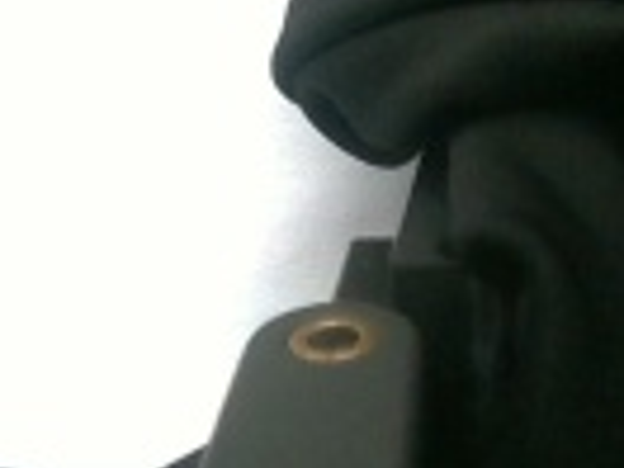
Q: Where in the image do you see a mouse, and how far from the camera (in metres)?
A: I'd need a view that shows the mouse, and this one doesn't.
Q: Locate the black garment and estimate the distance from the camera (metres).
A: (x=579, y=342), 0.082 m
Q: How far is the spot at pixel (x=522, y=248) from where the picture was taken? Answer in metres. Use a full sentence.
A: Looking through the camera, the spot at pixel (x=522, y=248) is about 0.084 m away.
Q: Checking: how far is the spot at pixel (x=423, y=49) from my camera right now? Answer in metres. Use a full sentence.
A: The camera is separated from the spot at pixel (x=423, y=49) by 0.099 m.
